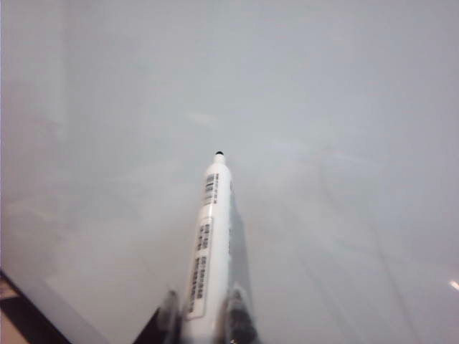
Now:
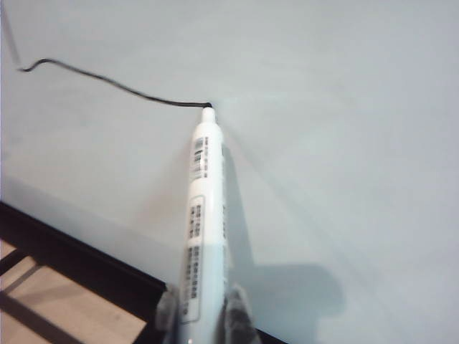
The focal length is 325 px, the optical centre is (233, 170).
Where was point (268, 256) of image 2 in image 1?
out of view
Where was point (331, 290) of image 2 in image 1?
out of view
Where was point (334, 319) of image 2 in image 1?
out of view
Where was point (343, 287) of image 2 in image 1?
out of view
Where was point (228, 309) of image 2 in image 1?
on the gripper
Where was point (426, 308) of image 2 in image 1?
out of view
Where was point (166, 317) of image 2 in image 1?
on the gripper
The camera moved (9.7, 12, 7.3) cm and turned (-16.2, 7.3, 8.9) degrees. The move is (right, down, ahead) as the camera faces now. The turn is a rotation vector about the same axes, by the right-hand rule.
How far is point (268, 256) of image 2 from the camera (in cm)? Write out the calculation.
In image 1: out of view, so can't triangulate
Estimated depth ≈ 21.4 cm
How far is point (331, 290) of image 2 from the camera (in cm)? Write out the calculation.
In image 1: out of view, so can't triangulate
Estimated depth ≈ 20.5 cm
